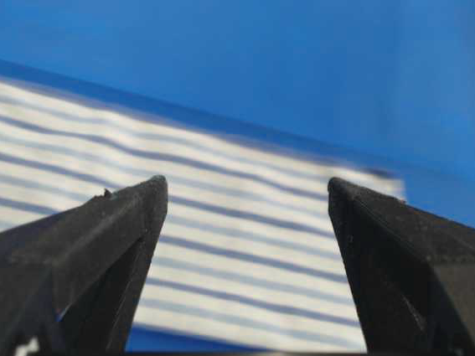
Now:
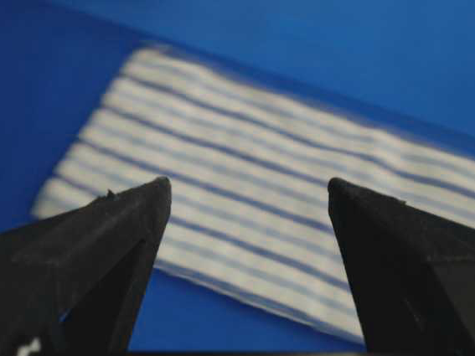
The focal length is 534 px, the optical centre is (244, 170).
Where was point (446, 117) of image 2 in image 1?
[179, 95]
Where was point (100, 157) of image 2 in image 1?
out of view
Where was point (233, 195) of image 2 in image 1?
out of view
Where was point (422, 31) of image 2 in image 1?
[159, 16]
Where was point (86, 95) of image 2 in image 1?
out of view
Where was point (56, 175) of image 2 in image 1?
out of view
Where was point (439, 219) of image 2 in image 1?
on the gripper
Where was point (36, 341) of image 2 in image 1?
on the gripper
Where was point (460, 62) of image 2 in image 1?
[194, 43]
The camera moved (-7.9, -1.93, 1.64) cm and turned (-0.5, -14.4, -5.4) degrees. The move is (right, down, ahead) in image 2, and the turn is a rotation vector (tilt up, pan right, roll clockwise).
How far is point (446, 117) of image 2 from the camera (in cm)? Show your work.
In image 1: (179, 95)
Lens distortion: small
With the camera's turn undone = (179, 95) rotated by (0.5, 14.4, 5.4) degrees = (321, 91)
Parallax in x = 321 - 446 = -125 px
Pixels from centre = 321 - 244 = 77 px
Depth = (focal length × move right - pixels from centre × move ahead) / parallax = (534 × (-7.9) - 77 × 1.64) / (-125) = (-4218.6 - 126.28) / (-125) = -4344.88 / (-125) = 34.8 cm
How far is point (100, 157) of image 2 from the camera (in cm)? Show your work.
In image 1: out of view, so can't triangulate
Depth by eye ≈ 31.8 cm
